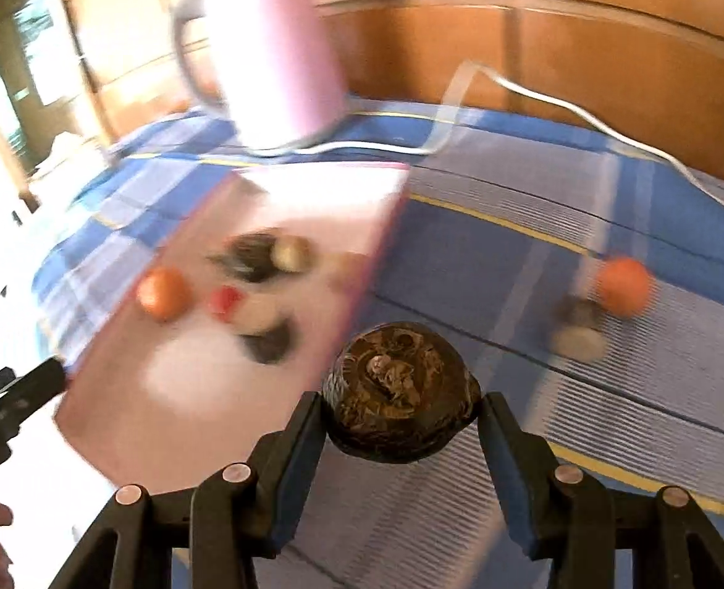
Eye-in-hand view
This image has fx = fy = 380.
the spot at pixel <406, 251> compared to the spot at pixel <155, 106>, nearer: the spot at pixel <406, 251>
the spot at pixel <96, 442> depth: 20.1 centimeters
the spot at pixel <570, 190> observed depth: 28.4 centimeters
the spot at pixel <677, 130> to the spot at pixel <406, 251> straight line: 34.9 centimeters
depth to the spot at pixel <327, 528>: 15.1 centimeters
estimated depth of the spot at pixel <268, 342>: 20.6 centimeters
